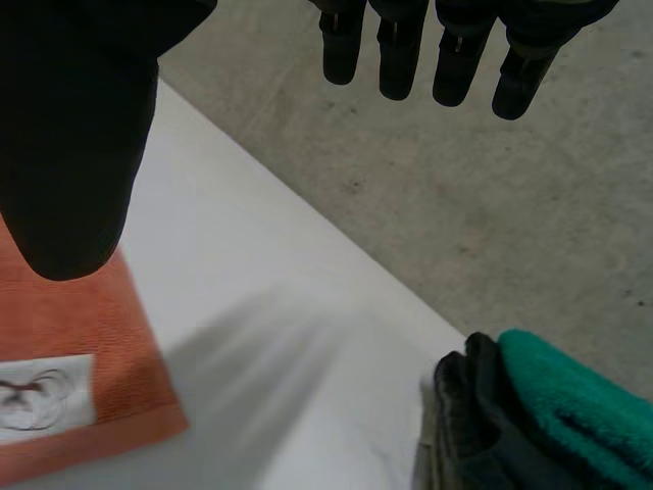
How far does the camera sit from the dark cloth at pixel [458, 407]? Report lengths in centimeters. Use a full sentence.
From the viewpoint of this photo, the dark cloth at pixel [458, 407] is 32.2 cm away.
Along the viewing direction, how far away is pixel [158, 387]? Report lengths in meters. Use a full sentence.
Pixel [158, 387] is at a depth of 0.229 m.
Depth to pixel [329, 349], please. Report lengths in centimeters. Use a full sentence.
The distance from the camera to pixel [329, 349] is 36.9 cm.
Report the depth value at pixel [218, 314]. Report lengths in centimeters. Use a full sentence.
The estimated depth of pixel [218, 314] from the camera is 31.1 cm.
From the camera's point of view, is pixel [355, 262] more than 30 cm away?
yes
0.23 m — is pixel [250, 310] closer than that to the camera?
no
